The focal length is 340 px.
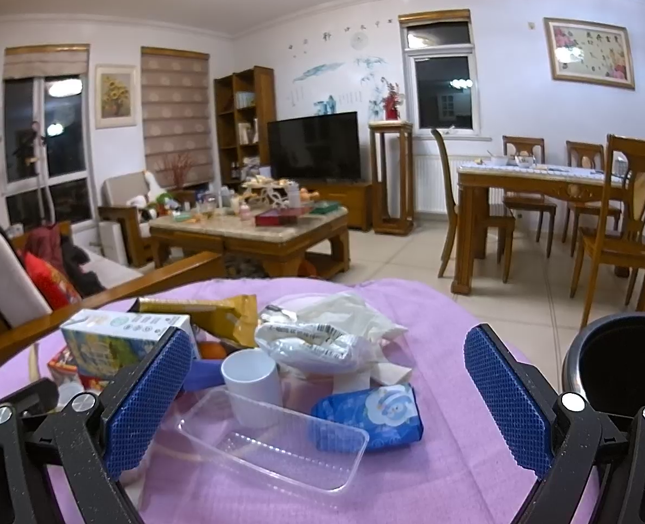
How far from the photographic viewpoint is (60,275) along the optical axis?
2.967 feet

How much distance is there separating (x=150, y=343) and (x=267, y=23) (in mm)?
4881

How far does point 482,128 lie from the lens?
2992 mm

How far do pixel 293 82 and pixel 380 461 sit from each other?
441.3cm

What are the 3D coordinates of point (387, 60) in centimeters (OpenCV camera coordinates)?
(72.4, -222.3, 321.9)

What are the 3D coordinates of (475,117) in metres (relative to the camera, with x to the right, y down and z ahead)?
(1.606, -1.491, 3.050)

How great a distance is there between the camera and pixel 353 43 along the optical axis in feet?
10.927

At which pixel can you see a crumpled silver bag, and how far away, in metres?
(317, 344), 0.223 metres

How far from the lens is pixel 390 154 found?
335.8 centimetres

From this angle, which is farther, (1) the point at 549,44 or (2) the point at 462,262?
(1) the point at 549,44

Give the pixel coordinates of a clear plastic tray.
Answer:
(276, 445)

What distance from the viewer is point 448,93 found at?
3121 millimetres

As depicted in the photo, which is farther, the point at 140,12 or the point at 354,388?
the point at 140,12

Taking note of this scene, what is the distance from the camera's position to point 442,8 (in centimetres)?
270.3

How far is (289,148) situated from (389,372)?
3.772 metres

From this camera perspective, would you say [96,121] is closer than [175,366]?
No

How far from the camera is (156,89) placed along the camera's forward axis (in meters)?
3.335

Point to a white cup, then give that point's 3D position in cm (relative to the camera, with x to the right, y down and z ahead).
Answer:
(252, 385), at (-4.8, 8.5, 21.9)

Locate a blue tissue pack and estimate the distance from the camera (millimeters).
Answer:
(371, 417), 217 millimeters

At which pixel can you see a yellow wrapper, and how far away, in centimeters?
(218, 314), 28.8 centimeters

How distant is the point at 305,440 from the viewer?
21.4 cm

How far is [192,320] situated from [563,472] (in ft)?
0.931
